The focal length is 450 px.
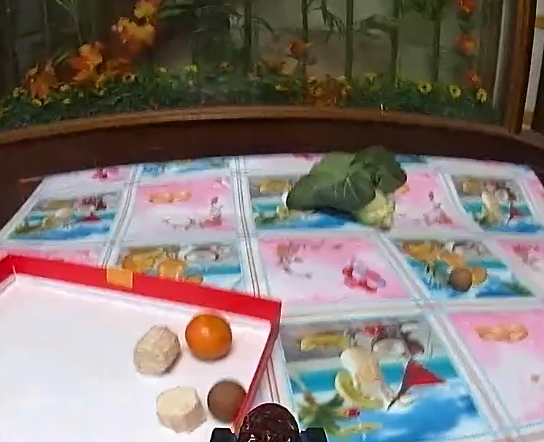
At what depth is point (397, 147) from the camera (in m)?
1.499

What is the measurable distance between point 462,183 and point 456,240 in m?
0.171

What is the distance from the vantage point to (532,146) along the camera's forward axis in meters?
1.459

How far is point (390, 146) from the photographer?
4.914 ft

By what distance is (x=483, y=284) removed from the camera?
1.479ft

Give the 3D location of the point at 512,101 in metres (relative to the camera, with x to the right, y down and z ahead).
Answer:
(0.875, -0.491, 1.496)

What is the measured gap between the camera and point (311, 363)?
0.329 meters

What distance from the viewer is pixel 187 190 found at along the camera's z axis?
2.089ft

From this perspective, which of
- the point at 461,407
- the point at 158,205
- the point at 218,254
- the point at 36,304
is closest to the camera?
the point at 461,407

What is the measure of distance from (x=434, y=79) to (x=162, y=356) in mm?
1526

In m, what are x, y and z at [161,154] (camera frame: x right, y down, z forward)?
(-0.349, -0.224, 1.435)

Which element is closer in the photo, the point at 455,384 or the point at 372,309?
the point at 455,384

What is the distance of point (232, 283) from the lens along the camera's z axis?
430 millimetres

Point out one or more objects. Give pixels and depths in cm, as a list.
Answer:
- round brown fruit [226, 400]: 26.6 cm
- red box [145, 281]: 38.1 cm

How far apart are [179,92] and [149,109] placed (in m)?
0.110

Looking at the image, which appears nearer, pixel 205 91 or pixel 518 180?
pixel 518 180

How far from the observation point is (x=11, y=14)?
1.265 metres

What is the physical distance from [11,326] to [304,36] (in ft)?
4.421
